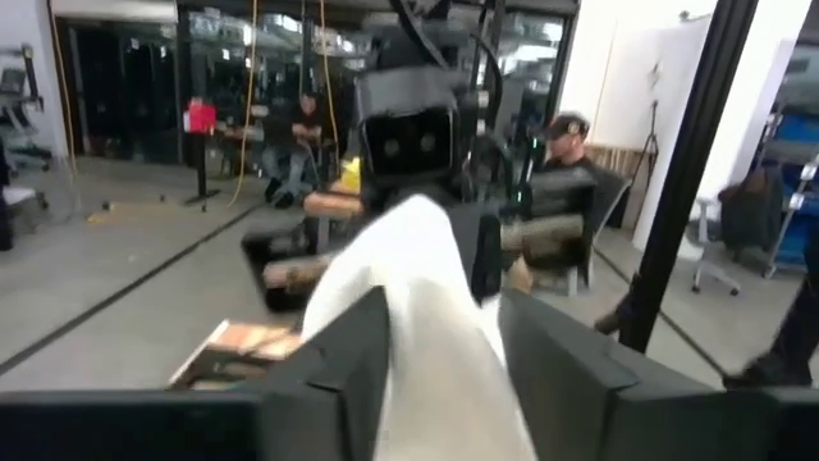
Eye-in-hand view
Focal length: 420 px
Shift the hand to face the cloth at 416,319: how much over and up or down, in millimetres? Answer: 9 to the left; 5 down
